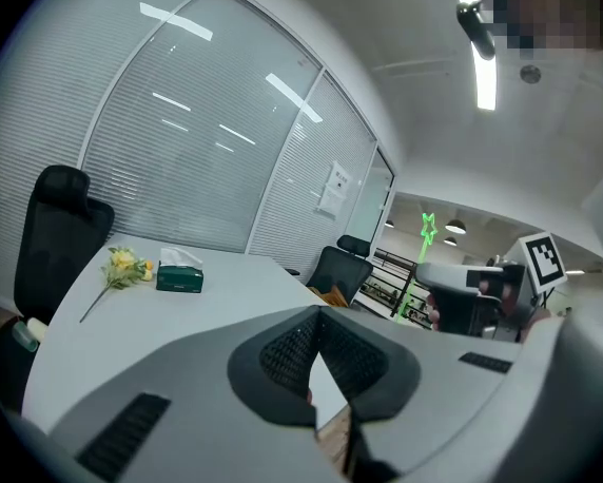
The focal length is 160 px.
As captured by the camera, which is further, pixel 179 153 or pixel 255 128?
pixel 255 128

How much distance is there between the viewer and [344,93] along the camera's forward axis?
1095mm

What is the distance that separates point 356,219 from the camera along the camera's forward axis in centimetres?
192.0

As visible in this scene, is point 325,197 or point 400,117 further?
point 400,117

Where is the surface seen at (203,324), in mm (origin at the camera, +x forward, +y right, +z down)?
(407, -285, 242)

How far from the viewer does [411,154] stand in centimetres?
219.9

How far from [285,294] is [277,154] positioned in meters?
0.892

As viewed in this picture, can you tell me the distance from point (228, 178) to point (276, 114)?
542 mm

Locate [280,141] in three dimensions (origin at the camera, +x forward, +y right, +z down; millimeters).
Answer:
(979, -151, -682)

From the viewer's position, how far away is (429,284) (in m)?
0.147

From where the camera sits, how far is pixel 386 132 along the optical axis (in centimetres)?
169.6

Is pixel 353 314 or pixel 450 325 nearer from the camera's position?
pixel 353 314

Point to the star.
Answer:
[427,226]

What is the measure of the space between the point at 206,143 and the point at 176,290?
0.746 meters

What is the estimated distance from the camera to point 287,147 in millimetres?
1022

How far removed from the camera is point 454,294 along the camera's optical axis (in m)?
0.124

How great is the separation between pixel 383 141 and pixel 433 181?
107.3 cm

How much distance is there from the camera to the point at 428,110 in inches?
62.77
